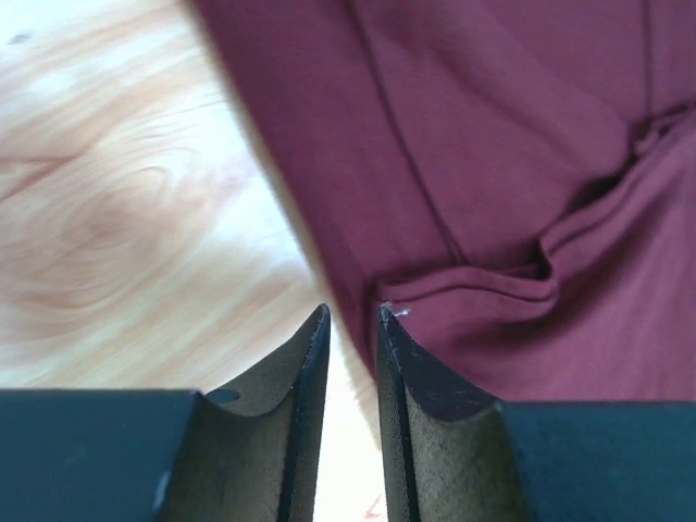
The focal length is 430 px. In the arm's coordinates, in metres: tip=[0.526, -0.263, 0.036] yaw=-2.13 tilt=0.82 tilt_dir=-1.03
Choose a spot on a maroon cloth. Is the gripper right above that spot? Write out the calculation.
Maroon cloth: pixel (489, 178)
Where the gripper would land: (334, 311)
Error right in the image ~ 0.074 m
Error up in the image ~ 0.052 m
Image right, in the arm's axes = (cos(yaw), sin(yaw)) = (cos(-2.13), sin(-2.13)) = (-0.531, -0.848)
Image up, in the arm's axes = (-sin(yaw), cos(yaw)) = (0.848, -0.531)
Move = error right * image right + error up * image up = 0.074 * (-0.531, -0.848) + 0.052 * (0.848, -0.531) = (0.005, -0.090) m
Target = tip + move = (0.526, -0.263) + (0.005, -0.090) = (0.531, -0.353) m
Distance to move = sqrt(0.005**2 + (-0.090)**2) = 0.090 m
Lined up (within 0.02 m)? 0.090 >= 0.02, so no
